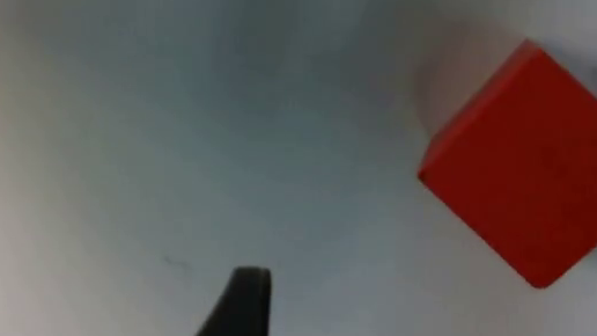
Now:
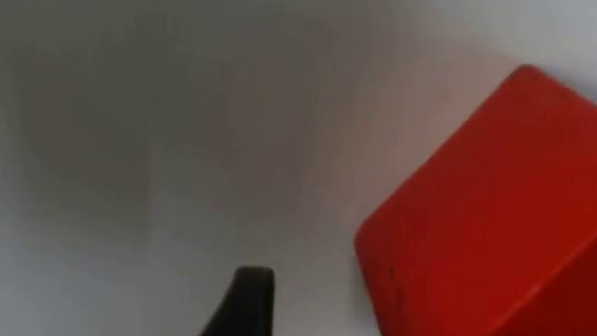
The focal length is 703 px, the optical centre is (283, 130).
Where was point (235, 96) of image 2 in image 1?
[367, 60]
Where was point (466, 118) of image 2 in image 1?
[495, 76]
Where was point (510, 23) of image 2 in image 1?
[518, 22]
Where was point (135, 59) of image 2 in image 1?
[319, 40]
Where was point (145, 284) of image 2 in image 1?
[316, 164]
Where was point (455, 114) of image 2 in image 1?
[488, 73]
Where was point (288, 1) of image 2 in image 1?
[396, 11]
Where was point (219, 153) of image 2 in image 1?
[358, 91]
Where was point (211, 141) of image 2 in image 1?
[354, 85]
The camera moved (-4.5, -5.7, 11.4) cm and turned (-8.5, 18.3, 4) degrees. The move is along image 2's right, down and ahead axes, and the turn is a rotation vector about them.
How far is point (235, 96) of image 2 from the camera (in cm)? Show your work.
Same point in image 1: (367, 60)
Lens distortion: small
Corrected for the turn = (367, 60) rotated by (8.5, -18.3, -4) degrees = (130, -48)
Disparity in y = -48 − 96 = -144 px
Pixels from centre = -48 − 130 = -178 px
Depth = (focal length × move down − pixels from centre × move ahead) ÷ disparity = (703 × (-5.7) − (-178) × 11.4) ÷ (-144) = (-4007.1 − (-2029.2)) ÷ (-144) = -1977.9 ÷ (-144) = 13.7 cm
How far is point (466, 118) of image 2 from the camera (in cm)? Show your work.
Same point in image 1: (495, 76)
Lens distortion: small
Corrected for the turn = (495, 76) rotated by (8.5, -18.3, -4) degrees = (258, -34)
Disparity in x = 258 − 466 = -208 px
Pixels from centre = 258 − 283 = -25 px
Depth = (focal length × move right − pixels from centre × move ahead) ÷ disparity = (703 × (-4.5) − (-25) × 11.4) ÷ (-208) = (-3163.5 − (-285)) ÷ (-208) = -2878.5 ÷ (-208) = 13.8 cm
